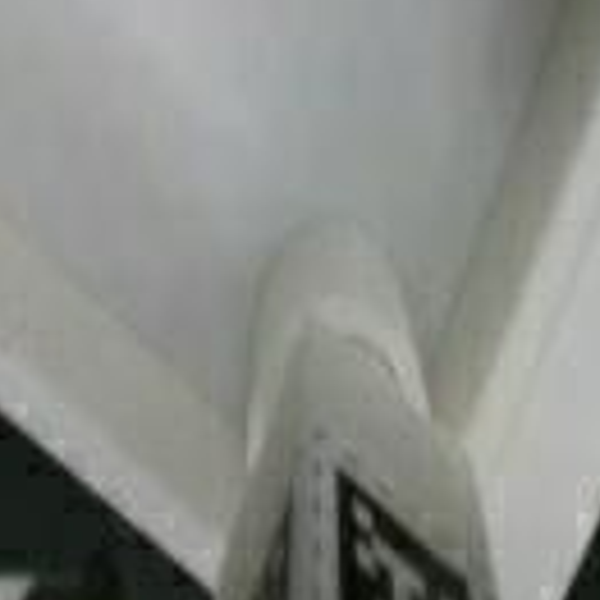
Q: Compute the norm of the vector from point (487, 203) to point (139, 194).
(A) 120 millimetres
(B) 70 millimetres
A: B
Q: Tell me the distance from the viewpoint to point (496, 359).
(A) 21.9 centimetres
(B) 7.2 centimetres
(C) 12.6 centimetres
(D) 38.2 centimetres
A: C
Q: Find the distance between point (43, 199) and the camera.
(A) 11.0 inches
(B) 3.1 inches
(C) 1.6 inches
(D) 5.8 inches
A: D
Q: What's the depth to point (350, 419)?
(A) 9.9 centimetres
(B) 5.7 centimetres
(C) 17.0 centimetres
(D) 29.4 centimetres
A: A
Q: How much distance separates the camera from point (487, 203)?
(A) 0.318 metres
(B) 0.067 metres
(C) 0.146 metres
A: C
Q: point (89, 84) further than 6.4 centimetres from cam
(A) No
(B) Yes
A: B
